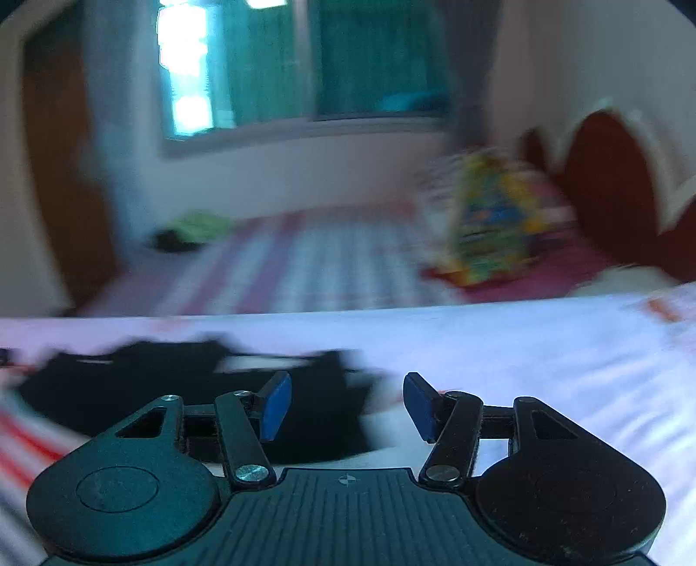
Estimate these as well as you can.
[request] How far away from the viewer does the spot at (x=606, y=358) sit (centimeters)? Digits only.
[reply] 22
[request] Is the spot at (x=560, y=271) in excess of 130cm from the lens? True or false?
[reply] false
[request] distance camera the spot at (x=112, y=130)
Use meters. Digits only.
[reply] 1.19
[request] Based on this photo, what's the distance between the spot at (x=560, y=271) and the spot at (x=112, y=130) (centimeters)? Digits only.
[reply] 212
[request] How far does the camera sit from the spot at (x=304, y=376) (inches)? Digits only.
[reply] 9
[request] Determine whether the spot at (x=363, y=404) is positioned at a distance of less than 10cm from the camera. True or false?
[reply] false
